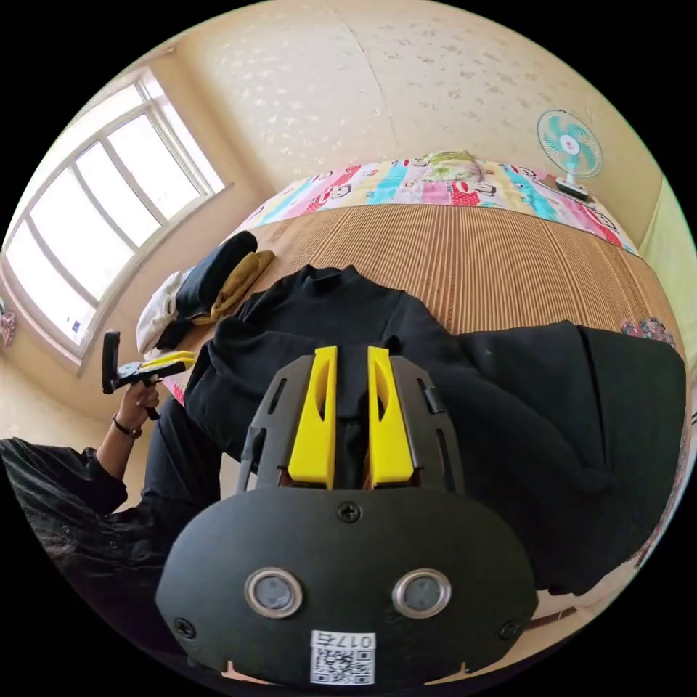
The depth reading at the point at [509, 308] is 293 mm.
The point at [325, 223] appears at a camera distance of 625 mm.
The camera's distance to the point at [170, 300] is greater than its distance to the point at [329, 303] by 95 mm.
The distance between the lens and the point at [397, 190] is 651 mm.
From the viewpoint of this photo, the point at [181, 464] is 362 mm away.
